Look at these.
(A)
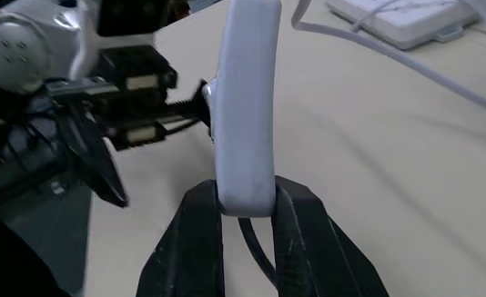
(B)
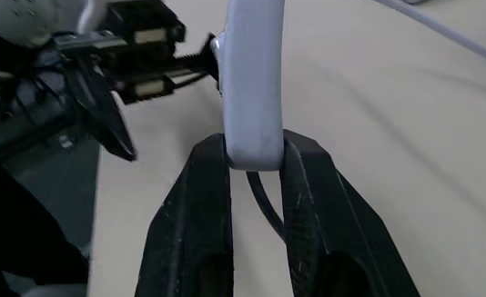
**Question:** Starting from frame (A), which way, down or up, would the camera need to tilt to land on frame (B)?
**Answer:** down

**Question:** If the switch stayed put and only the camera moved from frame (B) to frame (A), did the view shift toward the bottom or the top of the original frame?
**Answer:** the top

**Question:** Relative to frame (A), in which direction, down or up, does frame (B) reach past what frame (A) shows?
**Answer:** down

